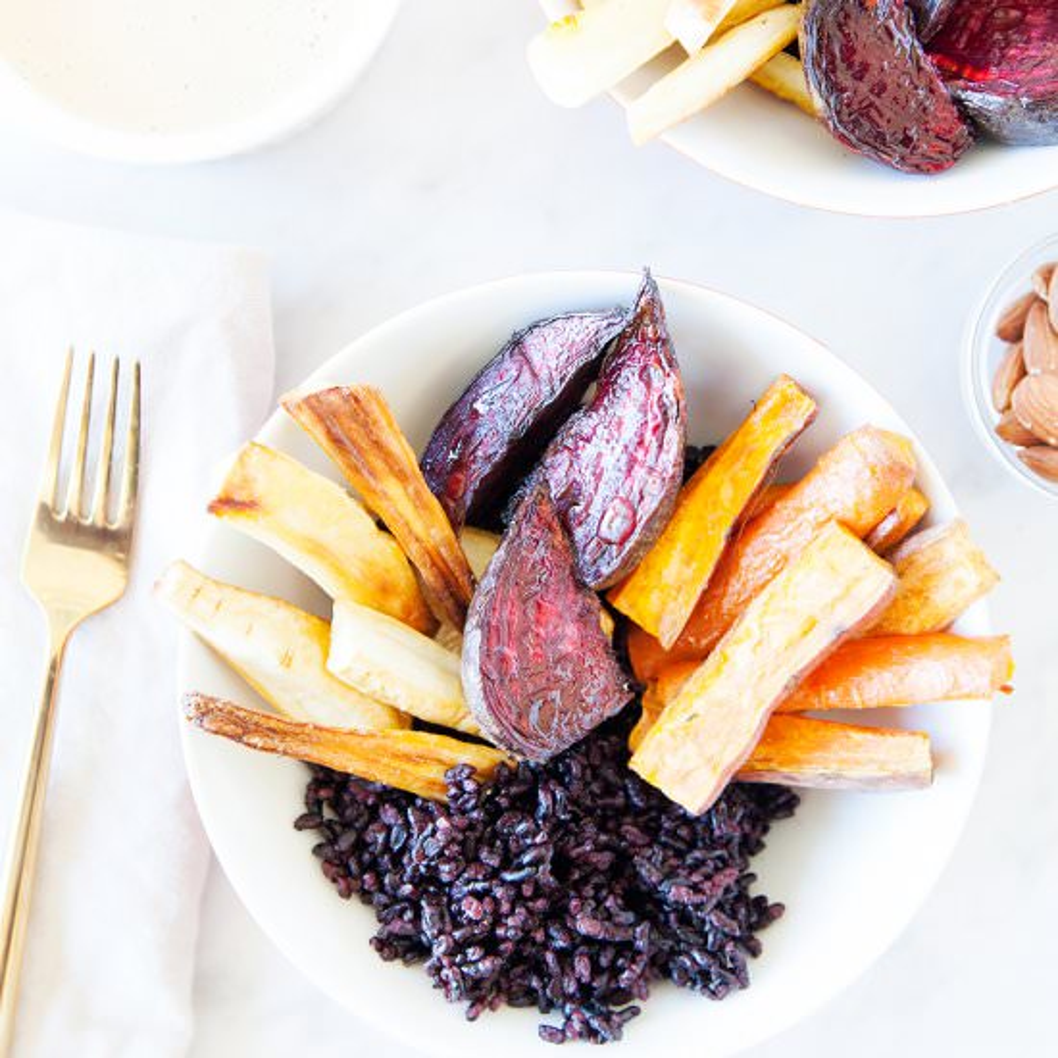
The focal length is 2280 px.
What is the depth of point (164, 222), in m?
0.553
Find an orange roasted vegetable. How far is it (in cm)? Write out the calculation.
Position in the image: (872, 676)
Edges: (645, 703), (1010, 660)
Apparent size = √((1010 - 645)² + (703 - 660)²) = 368 px
Real size ≈ 7.6 cm
Depth = focal length × real size / apparent size = 2280 × 7.6 / 368 = 47.1 cm
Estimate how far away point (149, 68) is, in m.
0.534
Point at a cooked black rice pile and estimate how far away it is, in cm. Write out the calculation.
Position in the image: (553, 883)
Edges: (314, 849), (780, 906)
Apparent size = √((780 - 314)² + (906 - 849)²) = 469 px
Real size ≈ 9.8 cm
Depth = focal length × real size / apparent size = 2280 × 9.8 / 469 = 47.6 cm
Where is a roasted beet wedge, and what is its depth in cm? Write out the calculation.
Position in the image: (622, 451)
Edges: (591, 585), (656, 285)
Apparent size = √((656 - 591)² + (585 - 285)²) = 307 px
Real size ≈ 6.3 cm
Depth = focal length × real size / apparent size = 2280 × 6.3 / 307 = 46.8 cm
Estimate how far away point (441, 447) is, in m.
0.490
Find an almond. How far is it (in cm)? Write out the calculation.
Position in the image: (1007, 376)
Edges: (997, 410), (1018, 343)
Apparent size = √((1018 - 997)² + (410 - 343)²) = 70 px
Real size ≈ 1.7 cm
Depth = focal length × real size / apparent size = 2280 × 1.7 / 70 = 55.4 cm
